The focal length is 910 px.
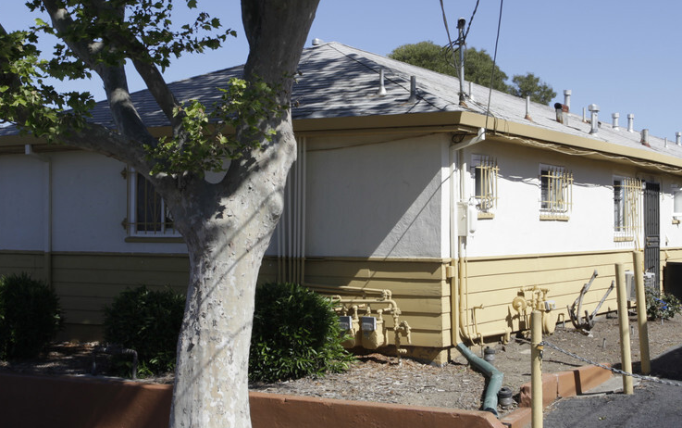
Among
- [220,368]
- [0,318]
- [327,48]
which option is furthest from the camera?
[327,48]

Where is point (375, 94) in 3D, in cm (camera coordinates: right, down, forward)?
(44, -154, 1177)

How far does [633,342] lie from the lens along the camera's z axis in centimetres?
1297

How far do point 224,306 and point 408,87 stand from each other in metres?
5.77

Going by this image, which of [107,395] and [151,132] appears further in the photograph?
[151,132]

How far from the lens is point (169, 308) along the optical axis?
10787mm

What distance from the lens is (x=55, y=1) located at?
25.4 feet

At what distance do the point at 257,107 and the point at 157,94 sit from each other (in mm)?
1274

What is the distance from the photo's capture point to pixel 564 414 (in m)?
9.14

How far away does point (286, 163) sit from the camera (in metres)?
7.65

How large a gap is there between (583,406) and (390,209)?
3.14m

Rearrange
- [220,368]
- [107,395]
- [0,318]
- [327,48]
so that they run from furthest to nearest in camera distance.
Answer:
[327,48] > [0,318] > [107,395] > [220,368]

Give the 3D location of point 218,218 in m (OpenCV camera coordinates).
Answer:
(-0.96, 0.03, 7.23)

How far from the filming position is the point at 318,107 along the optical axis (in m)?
11.6

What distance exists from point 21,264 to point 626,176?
1031cm

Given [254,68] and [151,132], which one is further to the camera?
[151,132]

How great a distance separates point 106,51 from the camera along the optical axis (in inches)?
293

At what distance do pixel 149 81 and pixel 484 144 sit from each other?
493 centimetres

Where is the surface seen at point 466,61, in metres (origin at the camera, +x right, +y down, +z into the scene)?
(5.72, -6.92, 41.15)

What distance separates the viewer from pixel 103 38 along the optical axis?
7537 millimetres

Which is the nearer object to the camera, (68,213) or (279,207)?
(279,207)

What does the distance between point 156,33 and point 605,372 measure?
21.4ft

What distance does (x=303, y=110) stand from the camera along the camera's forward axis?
37.8ft
